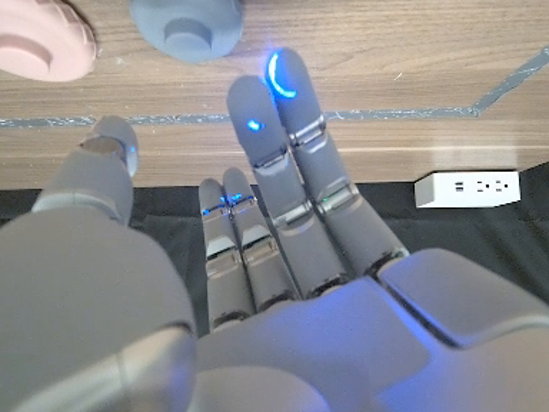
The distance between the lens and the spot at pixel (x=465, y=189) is 51.3 cm.
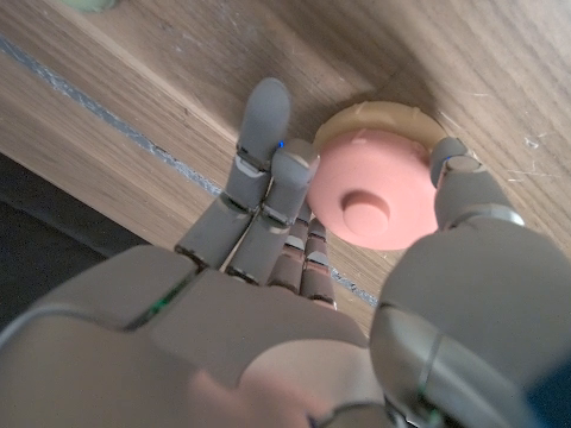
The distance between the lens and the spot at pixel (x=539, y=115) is 11.5 cm.
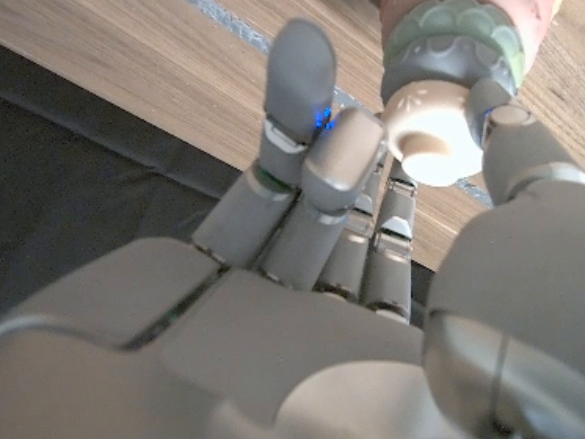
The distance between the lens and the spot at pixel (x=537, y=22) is 13.0 cm.
